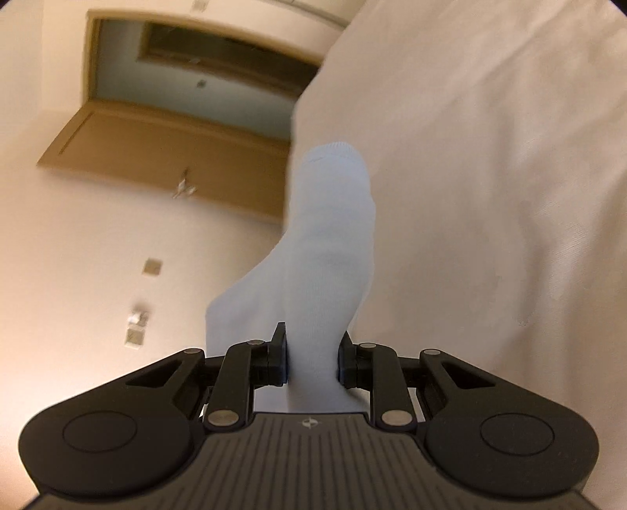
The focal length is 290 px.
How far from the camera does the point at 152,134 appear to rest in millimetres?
1748

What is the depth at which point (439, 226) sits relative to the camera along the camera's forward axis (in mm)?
292

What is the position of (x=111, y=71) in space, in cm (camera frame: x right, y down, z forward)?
(-223.4, -223.4, 216.3)

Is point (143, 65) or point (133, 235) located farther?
point (143, 65)

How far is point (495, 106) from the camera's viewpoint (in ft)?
0.769

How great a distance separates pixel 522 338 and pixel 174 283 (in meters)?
1.589

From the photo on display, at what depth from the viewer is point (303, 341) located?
0.393ft

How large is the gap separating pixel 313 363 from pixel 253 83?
3.378m

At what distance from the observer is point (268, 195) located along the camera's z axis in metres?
1.921

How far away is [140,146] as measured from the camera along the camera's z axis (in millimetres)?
1662

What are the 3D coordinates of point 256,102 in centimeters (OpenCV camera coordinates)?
(-59.8, -186.7, 285.5)

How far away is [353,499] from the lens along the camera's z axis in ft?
0.124

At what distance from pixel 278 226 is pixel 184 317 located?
87.7cm

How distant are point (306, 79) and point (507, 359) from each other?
371.6cm

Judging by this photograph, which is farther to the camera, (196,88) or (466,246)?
(196,88)

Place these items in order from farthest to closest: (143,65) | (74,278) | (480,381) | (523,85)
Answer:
(143,65) > (74,278) > (523,85) > (480,381)

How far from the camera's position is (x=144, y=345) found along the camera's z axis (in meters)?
1.273

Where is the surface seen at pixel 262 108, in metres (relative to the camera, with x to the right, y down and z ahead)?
(-0.534, -1.815, 2.922)

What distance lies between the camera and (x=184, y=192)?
167.5 centimetres

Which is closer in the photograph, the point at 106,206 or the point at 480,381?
the point at 480,381

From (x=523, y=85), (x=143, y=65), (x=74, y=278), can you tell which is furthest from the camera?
(x=143, y=65)

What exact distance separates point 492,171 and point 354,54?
616 millimetres

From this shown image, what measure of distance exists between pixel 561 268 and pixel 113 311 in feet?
5.435
